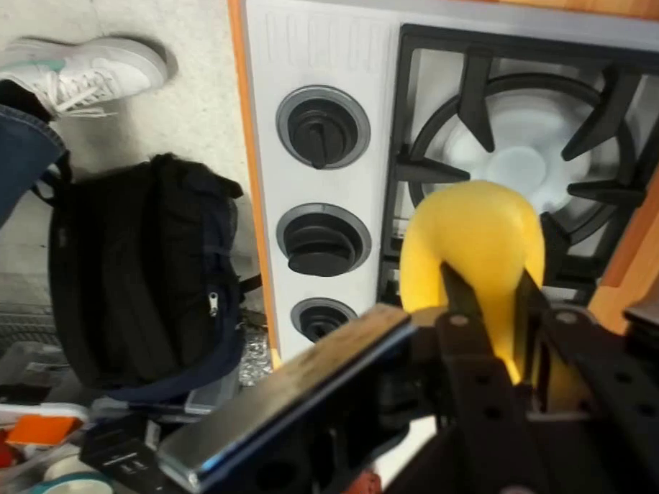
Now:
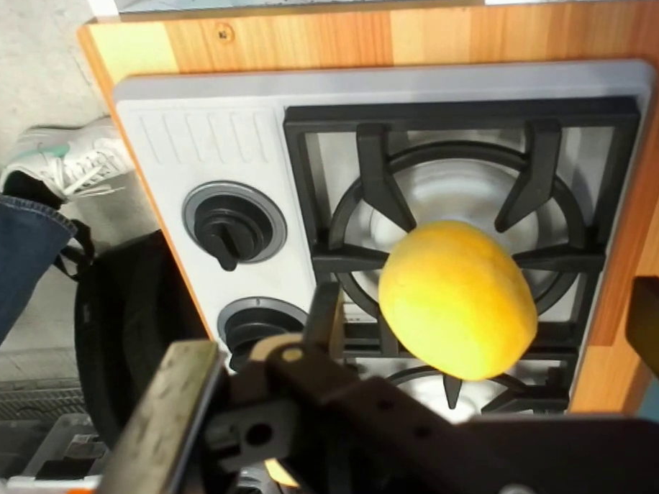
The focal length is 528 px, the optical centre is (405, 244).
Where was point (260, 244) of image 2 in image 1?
[346, 150]
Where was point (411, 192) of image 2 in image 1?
[493, 116]
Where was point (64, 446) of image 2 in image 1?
[18, 372]
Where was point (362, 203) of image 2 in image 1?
[449, 121]
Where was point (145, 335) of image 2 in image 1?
[124, 262]
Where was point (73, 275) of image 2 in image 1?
[48, 199]
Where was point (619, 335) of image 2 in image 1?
[625, 279]
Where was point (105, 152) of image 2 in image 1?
[103, 73]
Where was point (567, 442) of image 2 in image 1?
on the gripper
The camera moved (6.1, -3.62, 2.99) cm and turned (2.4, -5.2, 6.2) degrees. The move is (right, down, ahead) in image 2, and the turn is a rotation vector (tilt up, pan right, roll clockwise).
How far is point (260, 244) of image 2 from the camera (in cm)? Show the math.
Same point in image 1: (346, 150)
Lens distortion: small
Corrected for the turn = (346, 150) rotated by (-2.4, 5.2, -6.2) degrees = (386, 177)
Disparity in x = 386 - 260 = 126 px
Pixels from centre = 386 - 405 = -19 px
Depth = (focal length * move right - pixels from centre * move ahead) / disparity = (528 * 6.1 - (-19) * 2.99) / 126 = (3220.8 - (-56.81)) / 126 = 3277.61 / 126 = 26.0 cm
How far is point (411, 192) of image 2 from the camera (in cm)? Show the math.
Same point in image 1: (493, 116)
Lens distortion: small
Corrected for the turn = (493, 116) rotated by (-2.4, 5.2, -6.2) degrees = (529, 126)
Disparity in x = 529 - 411 = 118 px
Pixels from centre = 529 - 405 = 124 px
Depth = (focal length * move right - pixels from centre * move ahead) / disparity = (528 * 6.1 - 124 * 2.99) / 118 = (3220.8 - 370.76) / 118 = 2850.04 / 118 = 24.2 cm
